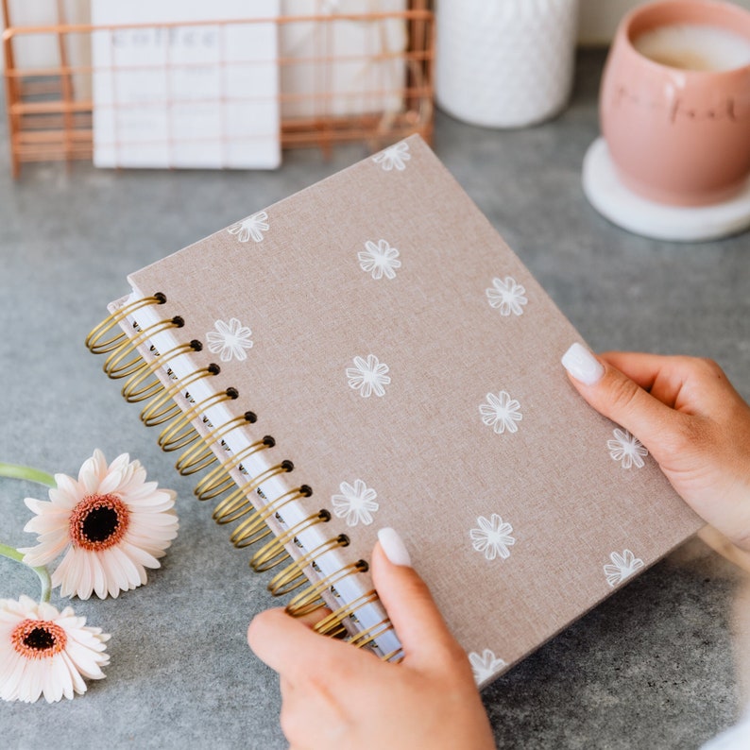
### need distance the spot at pixel <485, 423> to the pink gerbera daisy seen at <102, 527>
17.8 centimeters

### Range to the gold spiral binding seen at <222, 476>?
68.5 centimeters

### depth of the dark flower center seen at <98, 521>
71.1 centimeters

### Let me know the depth of the pink gerbera daisy seen at <102, 527>.
71.2 centimeters

### How far back from the lens is the spiral notebook seen at <390, 410>?
68.0 centimeters

